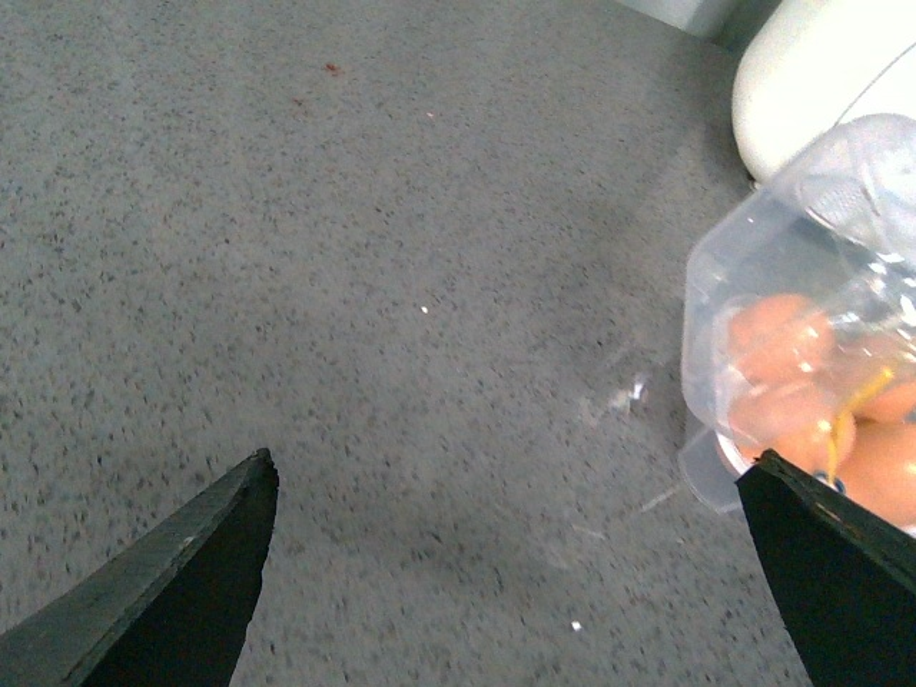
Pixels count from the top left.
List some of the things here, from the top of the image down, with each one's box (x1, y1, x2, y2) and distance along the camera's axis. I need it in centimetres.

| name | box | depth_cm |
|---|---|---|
| white rounded object | [733, 0, 916, 182] | 34.0 |
| orange fruit | [739, 412, 857, 474] | 21.6 |
| orange fruit | [837, 424, 916, 527] | 22.3 |

